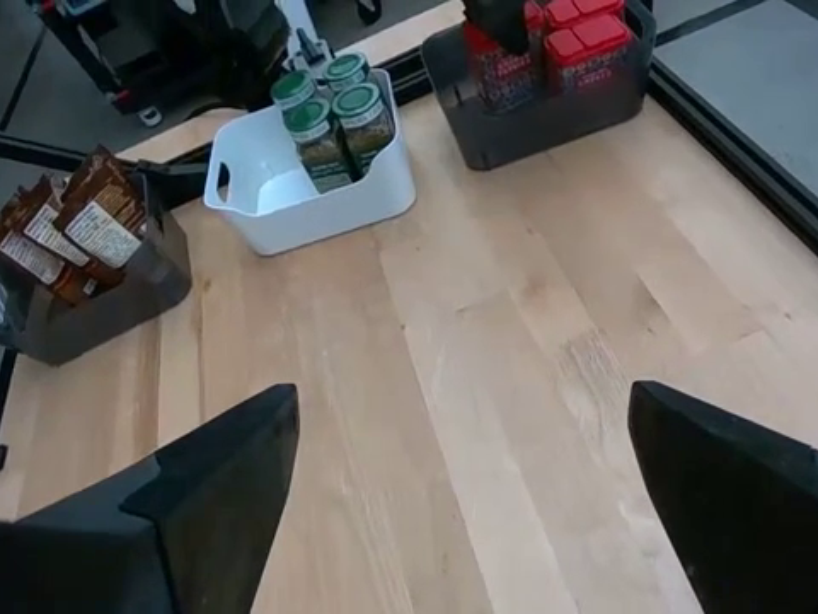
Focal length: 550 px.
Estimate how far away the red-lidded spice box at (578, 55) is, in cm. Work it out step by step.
True span ≈ 6.9 cm
Endpoints: (550, 66), (630, 37)
Span in pixels = √((630 − 550)² + (66 − 37)²) = 85 px
Distance = focal length × true span ÷ span in pixels = 550 × 6.9 ÷ 85 = 44.6 cm
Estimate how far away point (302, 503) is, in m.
0.40
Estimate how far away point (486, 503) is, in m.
0.36
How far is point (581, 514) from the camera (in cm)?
34.1
